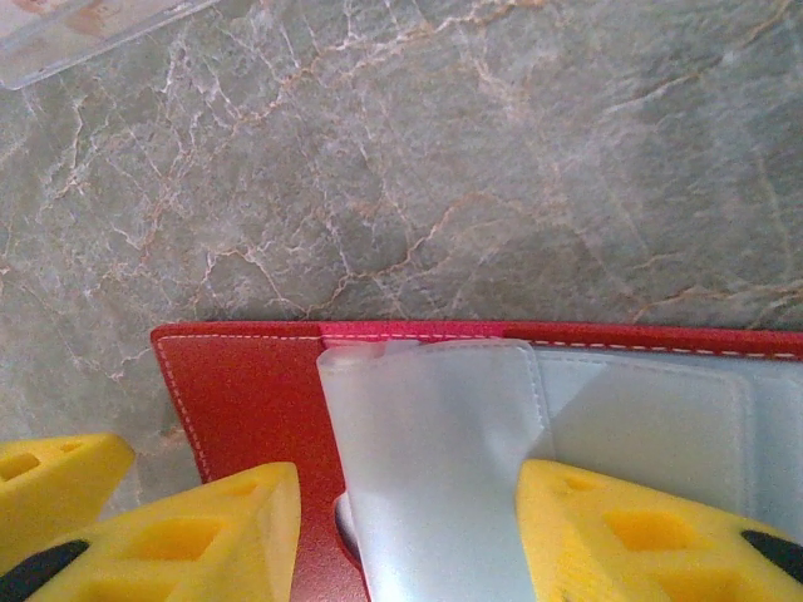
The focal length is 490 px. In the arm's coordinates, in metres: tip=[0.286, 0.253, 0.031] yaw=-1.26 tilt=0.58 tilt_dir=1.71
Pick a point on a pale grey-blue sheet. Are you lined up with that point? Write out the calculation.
Pale grey-blue sheet: pixel (427, 414)
Going straight down, the gripper lands at: (435, 452)
Error right in the image ≈ -0.003 m
Error up in the image ≈ 0.008 m
Image right, in the arm's axes = (cos(yaw), sin(yaw)) = (cos(-1.26), sin(-1.26)) = (0.306, -0.952)
Image up, in the arm's axes = (-sin(yaw), cos(yaw)) = (0.952, 0.306)
Move = error right * image right + error up * image up = -0.003 * (0.306, -0.952) + 0.008 * (0.952, 0.306) = (0.007, 0.005) m
Target = tip + move = (0.286, 0.253) + (0.007, 0.005) = (0.293, 0.258) m
Distance to move = sqrt(0.007^2 + 0.005^2) = 0.009 m
Lined up (within 0.02 m)? 0.009 < 0.02, so yes
